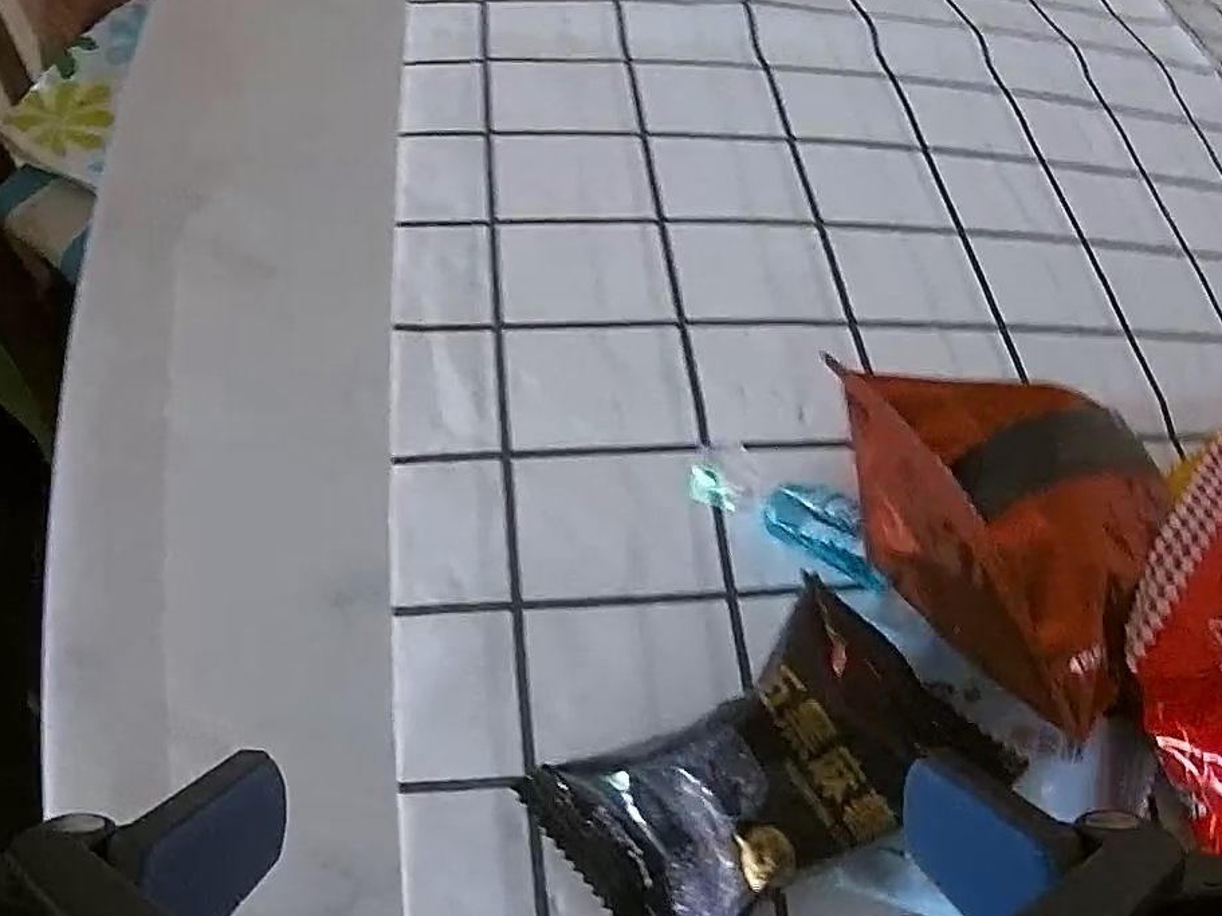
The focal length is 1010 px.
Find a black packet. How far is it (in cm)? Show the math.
Position in the image: (679, 829)
Opposite edges: (601, 900), (919, 680)
Size in pixels = √((919 − 601)² + (900 − 680)²) = 387 px
Actual size ≈ 7.1 cm
Depth = focal length × actual size ÷ size in pixels = 1010 × 7.1 ÷ 387 = 18.5 cm
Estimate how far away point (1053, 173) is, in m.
0.306
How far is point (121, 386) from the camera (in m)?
0.234
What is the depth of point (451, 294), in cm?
25.5
